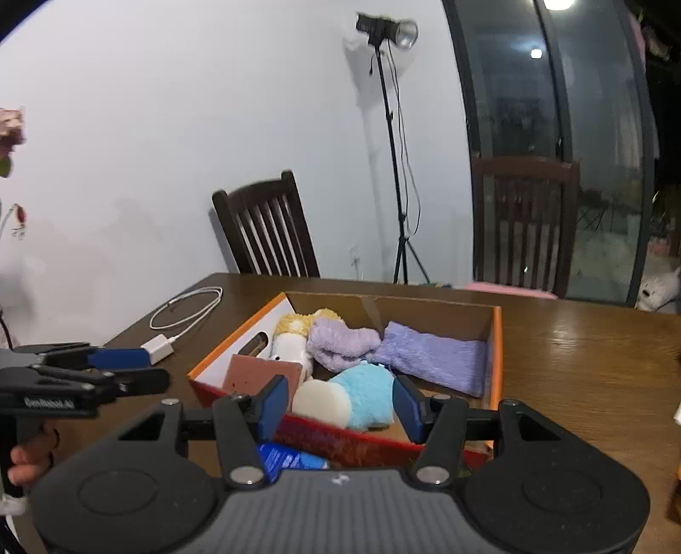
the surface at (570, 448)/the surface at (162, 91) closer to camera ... the surface at (570, 448)
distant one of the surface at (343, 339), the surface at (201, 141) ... the surface at (201, 141)
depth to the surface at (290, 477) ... 56 mm
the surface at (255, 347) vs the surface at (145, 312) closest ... the surface at (255, 347)
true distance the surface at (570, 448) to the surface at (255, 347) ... 423 mm
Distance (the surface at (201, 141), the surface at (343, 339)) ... 782 mm
